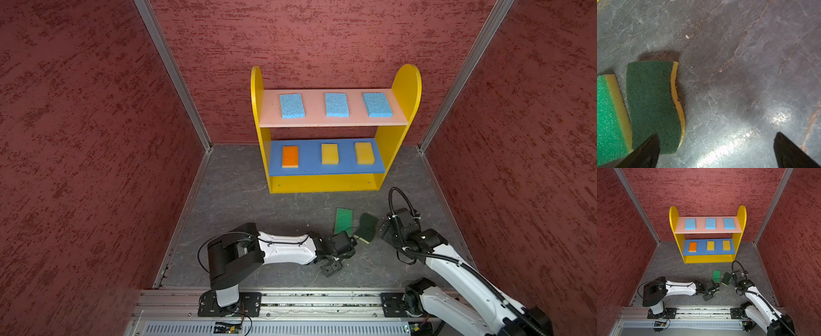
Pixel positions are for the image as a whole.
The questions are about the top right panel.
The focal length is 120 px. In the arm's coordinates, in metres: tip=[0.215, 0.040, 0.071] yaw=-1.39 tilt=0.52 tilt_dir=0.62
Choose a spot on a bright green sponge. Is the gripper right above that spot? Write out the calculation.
Bright green sponge: at (598, 117)
Where the gripper would land: (725, 114)
Error right in the picture ~ -0.181 m
Error up in the picture ~ -0.009 m
Picture right, in the arm's axes = (cos(yaw), sin(yaw)) = (cos(-1.39), sin(-1.39)) = (0.180, -0.984)
Picture up, in the arm's axes = (-sin(yaw), cos(yaw)) = (0.984, 0.180)
Move = error right * picture right + error up * picture up = -0.181 * (0.180, -0.984) + (-0.009) * (0.984, 0.180) = (-0.041, 0.176) m
Goal = tip + move = (0.215, 0.040) + (-0.041, 0.176) = (0.174, 0.216) m
Distance to move = sqrt((-0.041)**2 + 0.176**2) = 0.181 m
Lined up (within 0.02 m)? 0.181 >= 0.02, so no
